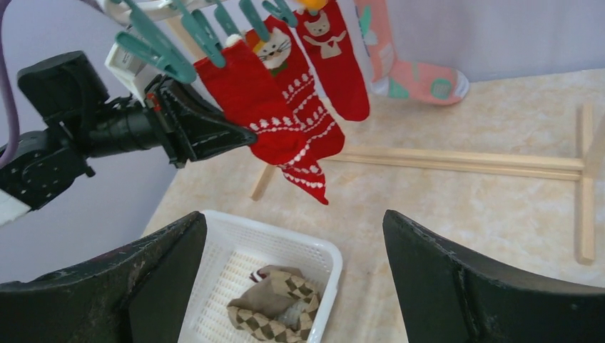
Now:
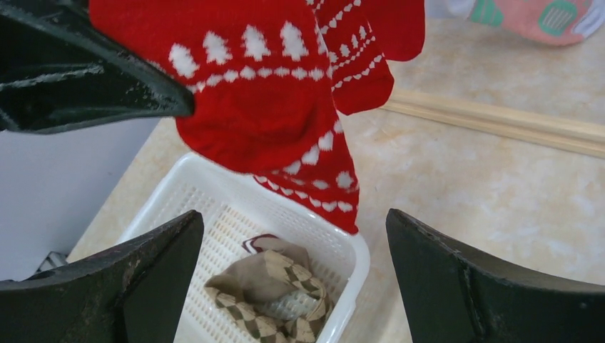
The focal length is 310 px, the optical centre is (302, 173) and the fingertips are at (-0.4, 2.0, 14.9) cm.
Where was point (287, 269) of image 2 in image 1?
[287, 281]
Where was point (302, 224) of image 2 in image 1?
[294, 249]
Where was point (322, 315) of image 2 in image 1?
[316, 307]
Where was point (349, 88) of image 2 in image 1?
[315, 143]
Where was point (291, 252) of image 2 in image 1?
[288, 270]
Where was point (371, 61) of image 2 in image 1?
[328, 126]
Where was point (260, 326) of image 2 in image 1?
[273, 328]
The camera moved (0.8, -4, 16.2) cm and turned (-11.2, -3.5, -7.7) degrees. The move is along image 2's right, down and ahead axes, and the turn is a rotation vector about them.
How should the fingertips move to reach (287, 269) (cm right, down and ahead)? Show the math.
Match in image 1: (287, 281)
Lens distortion: small
Corrected for the turn = (287, 281) rotated by (11.2, 3.5, 7.7) degrees = (297, 215)
Parallax in y = 215 - 269 = -54 px
Pixels from centre = 215 - 173 = 42 px
Depth = (focal length * move down - pixels from centre * move ahead) / parallax = (310 * (-4) - 42 * 16.2) / (-54) = (-1240 - 680.4) / (-54) = -1920.4 / (-54) = 35.6 cm
Right of the camera = (x - centre x) * depth / focal length = (287 - 302) * 35.6 / 310 = -1.7 cm
Down from the camera = (y - centre y) * depth / focal length = (269 - 173) * 35.6 / 310 = 11.0 cm
Offset = (right, down, depth) - fingertips = (-1.7, 11.0, 35.6) - (-0.4, 2.0, 14.9) = (-1.3, 9.0, 20.7) cm
Between the fingers? no
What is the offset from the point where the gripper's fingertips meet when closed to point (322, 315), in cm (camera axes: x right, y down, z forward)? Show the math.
Match in image 1: (316, 307)
Lens distortion: small
Corrected for the turn = (316, 307) rotated by (11.2, 3.5, 7.7) degrees = (320, 242)
Parallax in y = 242 - 315 = -73 px
Pixels from centre = 242 - 173 = 69 px
Depth = (focal length * move down - pixels from centre * move ahead) / parallax = (310 * (-4) - 69 * 16.2) / (-73) = (-1240 - 1117.8) / (-73) = -2357.8 / (-73) = 32.3 cm
Right of the camera = (x - centre x) * depth / focal length = (322 - 302) * 32.3 / 310 = 2.1 cm
Down from the camera = (y - centre y) * depth / focal length = (315 - 173) * 32.3 / 310 = 14.8 cm
Offset = (right, down, depth) - fingertips = (2.1, 14.8, 32.3) - (-0.4, 2.0, 14.9) = (2.5, 12.8, 17.4) cm
Between the fingers? no
